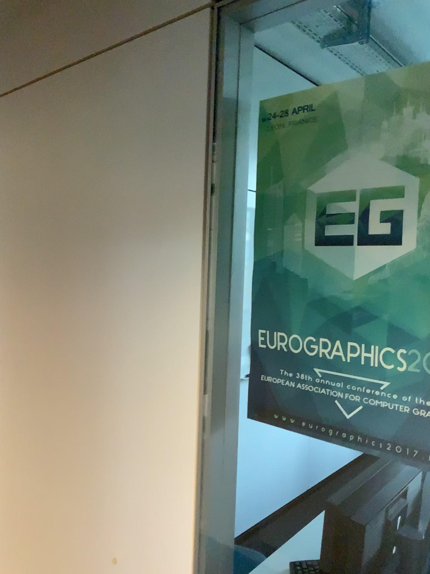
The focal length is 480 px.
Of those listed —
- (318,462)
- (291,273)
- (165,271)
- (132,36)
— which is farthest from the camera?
(318,462)

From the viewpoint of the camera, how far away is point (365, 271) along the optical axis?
771 mm

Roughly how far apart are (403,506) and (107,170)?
1.08 m

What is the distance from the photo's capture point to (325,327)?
0.82 metres

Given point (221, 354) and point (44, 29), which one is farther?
point (44, 29)

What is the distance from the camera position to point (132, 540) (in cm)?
99

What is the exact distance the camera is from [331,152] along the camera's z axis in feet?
2.67

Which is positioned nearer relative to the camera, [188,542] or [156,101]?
[188,542]

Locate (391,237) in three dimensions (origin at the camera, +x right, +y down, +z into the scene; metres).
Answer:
(0.28, -0.07, 0.75)

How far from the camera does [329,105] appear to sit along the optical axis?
81 centimetres

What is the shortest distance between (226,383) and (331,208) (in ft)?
1.21

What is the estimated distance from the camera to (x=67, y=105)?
3.76 ft

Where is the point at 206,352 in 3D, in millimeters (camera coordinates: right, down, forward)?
(-15, 130, 869)

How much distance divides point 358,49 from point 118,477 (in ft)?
8.53

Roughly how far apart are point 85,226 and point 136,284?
227 millimetres

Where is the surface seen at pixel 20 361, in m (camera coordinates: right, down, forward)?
(-0.53, 0.22, 1.30)

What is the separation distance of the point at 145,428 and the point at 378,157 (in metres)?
0.67

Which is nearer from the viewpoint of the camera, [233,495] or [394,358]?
[394,358]

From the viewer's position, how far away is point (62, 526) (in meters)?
1.16

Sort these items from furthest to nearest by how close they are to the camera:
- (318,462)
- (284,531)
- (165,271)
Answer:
(318,462)
(284,531)
(165,271)

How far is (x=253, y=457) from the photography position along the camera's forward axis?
9.31ft

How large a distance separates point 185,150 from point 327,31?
2099 mm

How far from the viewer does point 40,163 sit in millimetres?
1226
